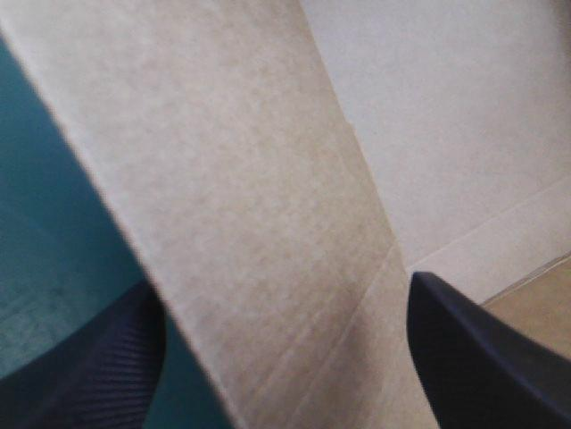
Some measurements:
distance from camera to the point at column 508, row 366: 0.073 m.
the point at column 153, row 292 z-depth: 0.109 m.
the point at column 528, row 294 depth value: 0.252 m.
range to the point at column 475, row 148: 0.247 m.
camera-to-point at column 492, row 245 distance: 0.255 m.
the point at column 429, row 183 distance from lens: 0.245 m.
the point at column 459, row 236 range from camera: 0.251 m.
